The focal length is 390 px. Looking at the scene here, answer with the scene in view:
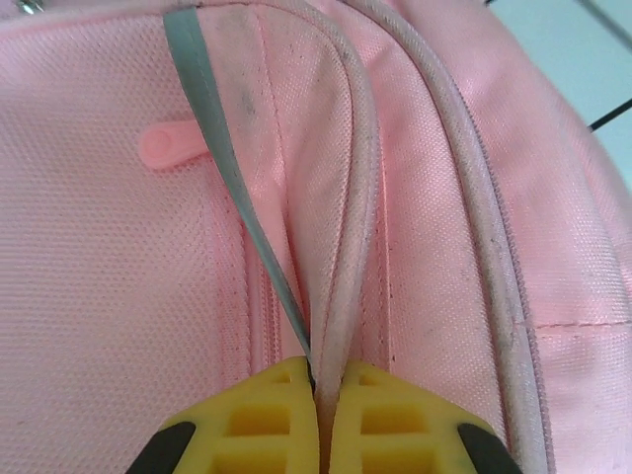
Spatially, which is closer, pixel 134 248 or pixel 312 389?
pixel 312 389

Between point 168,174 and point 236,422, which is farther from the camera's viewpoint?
point 168,174

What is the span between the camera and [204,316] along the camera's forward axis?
11.4 cm

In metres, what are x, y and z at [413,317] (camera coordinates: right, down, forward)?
(0.026, 0.021, 0.103)

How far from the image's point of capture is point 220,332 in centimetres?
11.3

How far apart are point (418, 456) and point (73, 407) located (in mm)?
99

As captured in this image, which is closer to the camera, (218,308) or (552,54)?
(218,308)

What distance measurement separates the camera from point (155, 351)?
113 millimetres

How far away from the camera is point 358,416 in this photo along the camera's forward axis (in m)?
0.068

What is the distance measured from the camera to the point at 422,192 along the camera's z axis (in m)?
0.111

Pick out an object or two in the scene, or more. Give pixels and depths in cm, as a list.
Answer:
- bag (341, 247): 8.9 cm

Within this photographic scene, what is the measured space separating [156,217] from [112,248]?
0.053 feet

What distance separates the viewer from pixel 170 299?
4.52 inches

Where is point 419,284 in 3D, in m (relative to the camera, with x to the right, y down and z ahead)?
(0.028, 0.012, 0.105)

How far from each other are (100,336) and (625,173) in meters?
0.252

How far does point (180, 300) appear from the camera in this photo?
11.5 cm

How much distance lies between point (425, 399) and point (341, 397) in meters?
0.015

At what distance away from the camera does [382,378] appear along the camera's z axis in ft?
0.262
